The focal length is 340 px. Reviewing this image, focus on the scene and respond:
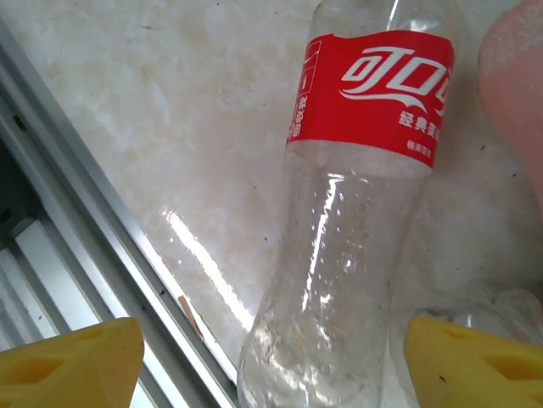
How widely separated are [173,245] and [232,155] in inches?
2.48

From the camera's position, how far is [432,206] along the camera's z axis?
0.17 meters

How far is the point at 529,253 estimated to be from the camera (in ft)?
0.53

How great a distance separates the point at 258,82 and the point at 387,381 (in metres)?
0.18

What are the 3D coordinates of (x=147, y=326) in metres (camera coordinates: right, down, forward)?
(-0.075, 0.071, 0.199)

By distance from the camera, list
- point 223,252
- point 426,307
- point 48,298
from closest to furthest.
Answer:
point 426,307
point 223,252
point 48,298

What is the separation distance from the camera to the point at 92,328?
8.3cm

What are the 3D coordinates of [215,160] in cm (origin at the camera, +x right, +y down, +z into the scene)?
(-3.3, -2.8, 19.4)

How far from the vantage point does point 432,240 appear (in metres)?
0.17

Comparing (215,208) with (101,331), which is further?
(215,208)

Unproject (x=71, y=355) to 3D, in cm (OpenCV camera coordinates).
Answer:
(-4.2, 3.1, 6.9)

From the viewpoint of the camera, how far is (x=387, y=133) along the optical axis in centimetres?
11.9

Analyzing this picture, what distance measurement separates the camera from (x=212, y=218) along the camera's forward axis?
0.632 feet

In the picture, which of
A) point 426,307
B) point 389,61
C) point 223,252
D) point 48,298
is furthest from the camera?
point 48,298

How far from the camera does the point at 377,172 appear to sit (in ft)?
0.40

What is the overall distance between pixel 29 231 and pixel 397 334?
23.2 centimetres

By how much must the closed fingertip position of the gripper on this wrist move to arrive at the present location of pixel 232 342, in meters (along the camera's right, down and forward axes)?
(-0.023, 0.040, 0.093)

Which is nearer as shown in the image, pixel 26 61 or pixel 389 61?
pixel 389 61

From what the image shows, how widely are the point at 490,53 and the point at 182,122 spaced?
158mm

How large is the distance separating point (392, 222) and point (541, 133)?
0.06 metres

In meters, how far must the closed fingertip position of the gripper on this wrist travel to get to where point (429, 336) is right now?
0.04

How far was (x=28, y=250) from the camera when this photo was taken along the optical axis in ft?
0.71

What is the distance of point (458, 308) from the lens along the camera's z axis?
166 mm

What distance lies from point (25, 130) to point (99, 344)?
8.61 inches

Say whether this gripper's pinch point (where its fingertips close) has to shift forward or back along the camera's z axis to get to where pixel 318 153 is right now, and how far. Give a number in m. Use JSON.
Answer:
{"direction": "forward", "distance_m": 0.037}

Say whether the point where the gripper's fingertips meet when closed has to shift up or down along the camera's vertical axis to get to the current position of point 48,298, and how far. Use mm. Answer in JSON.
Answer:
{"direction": "down", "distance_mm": 23}

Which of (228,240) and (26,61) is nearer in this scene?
(228,240)
